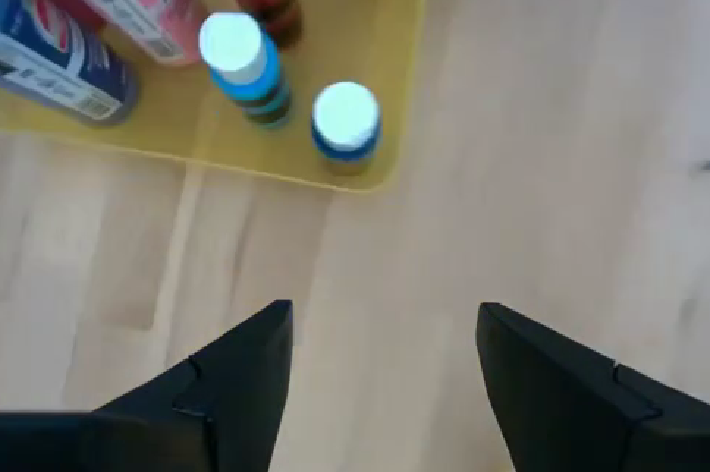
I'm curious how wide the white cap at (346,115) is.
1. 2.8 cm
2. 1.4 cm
1
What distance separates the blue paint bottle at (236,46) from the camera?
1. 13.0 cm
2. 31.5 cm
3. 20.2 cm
3
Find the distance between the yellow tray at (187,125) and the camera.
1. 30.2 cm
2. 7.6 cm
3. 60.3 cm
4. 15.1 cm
1
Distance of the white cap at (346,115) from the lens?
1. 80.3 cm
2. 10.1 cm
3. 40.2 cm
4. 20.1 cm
4
